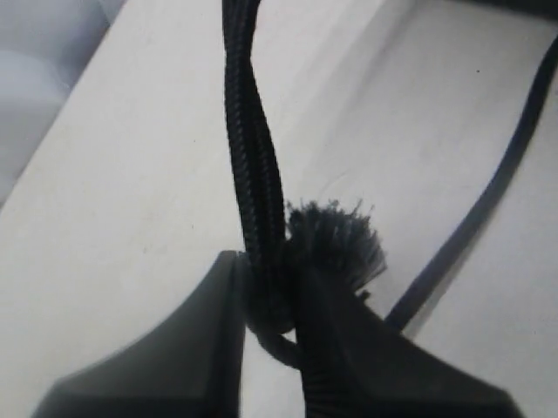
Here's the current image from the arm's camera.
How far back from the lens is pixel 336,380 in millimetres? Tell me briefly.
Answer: Pixel 336,380 sits 62 mm from the camera.
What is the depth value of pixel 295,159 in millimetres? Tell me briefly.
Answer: The estimated depth of pixel 295,159 from the camera is 274 mm.
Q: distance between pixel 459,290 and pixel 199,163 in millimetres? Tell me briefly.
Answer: The distance from pixel 459,290 to pixel 199,163 is 187 mm.
